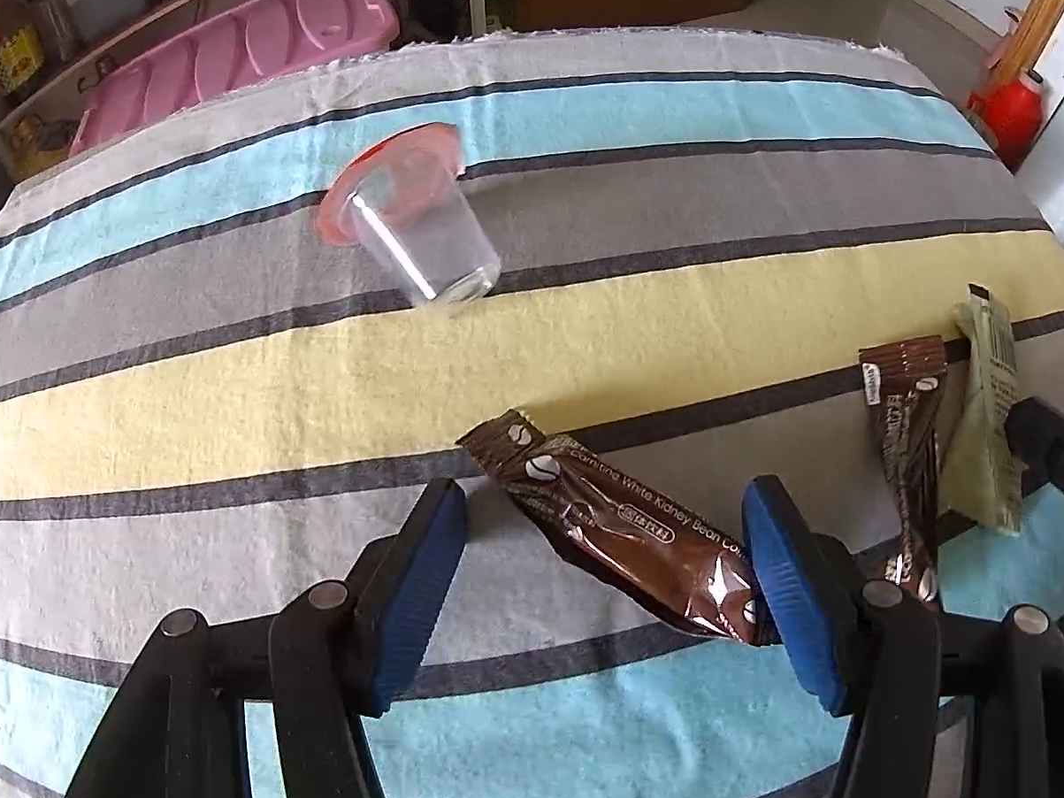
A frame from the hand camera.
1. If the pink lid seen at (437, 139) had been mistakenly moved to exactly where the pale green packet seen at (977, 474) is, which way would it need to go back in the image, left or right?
left
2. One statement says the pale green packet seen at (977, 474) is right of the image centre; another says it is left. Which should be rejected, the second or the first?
the second
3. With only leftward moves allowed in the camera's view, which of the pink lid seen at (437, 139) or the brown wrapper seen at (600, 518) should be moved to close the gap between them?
the brown wrapper
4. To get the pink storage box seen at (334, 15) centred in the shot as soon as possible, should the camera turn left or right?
left
